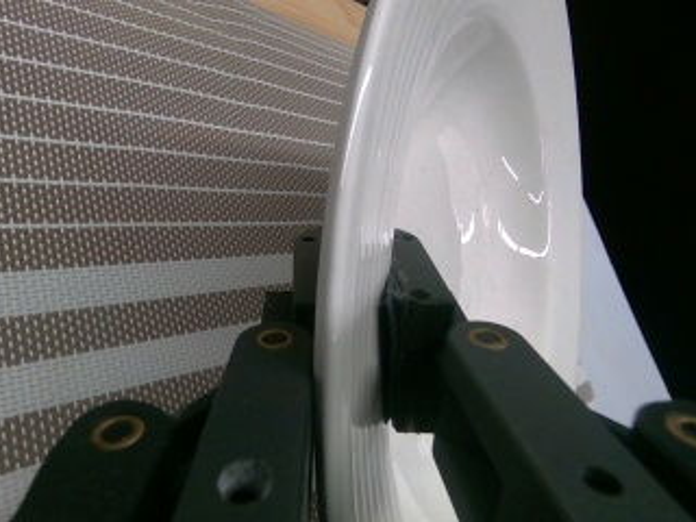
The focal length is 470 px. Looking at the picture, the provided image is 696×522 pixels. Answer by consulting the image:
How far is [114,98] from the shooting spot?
146mm

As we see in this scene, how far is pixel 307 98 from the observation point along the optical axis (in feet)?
0.722

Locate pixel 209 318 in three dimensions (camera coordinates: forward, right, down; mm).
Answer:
(143, -43, 18)

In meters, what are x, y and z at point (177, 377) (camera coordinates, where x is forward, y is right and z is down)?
(0.129, -0.048, 0.033)

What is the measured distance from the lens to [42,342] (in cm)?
10.8

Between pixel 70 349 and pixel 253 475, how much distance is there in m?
0.085

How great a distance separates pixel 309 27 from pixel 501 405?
256 mm

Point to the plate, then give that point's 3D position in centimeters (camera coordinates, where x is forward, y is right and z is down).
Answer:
(453, 218), at (19.3, 4.2, -1.7)

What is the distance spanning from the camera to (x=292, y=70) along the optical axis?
22.0 centimetres

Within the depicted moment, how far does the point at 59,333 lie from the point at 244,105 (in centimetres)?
11.6

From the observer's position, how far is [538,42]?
0.182 m

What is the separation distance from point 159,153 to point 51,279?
0.057 meters

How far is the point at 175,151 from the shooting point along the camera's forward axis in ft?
0.511

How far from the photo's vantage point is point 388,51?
0.080 metres

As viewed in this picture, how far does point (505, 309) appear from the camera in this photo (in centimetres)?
20.2

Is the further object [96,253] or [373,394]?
[96,253]

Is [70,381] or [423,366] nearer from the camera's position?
[423,366]
